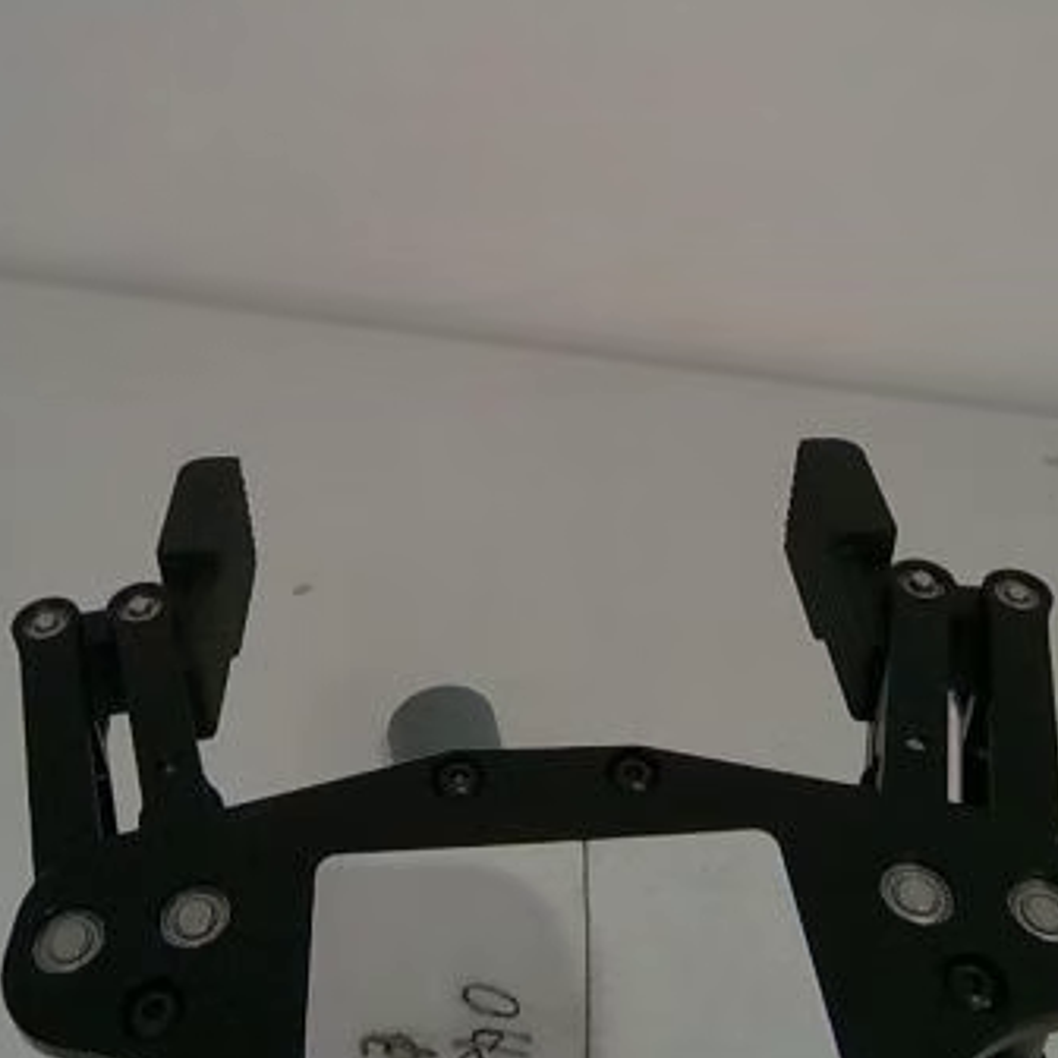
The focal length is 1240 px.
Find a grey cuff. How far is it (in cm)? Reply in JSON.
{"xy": [445, 722], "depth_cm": 29.7}
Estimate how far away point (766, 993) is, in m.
0.103
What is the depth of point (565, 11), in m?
0.423
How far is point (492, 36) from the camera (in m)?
0.433
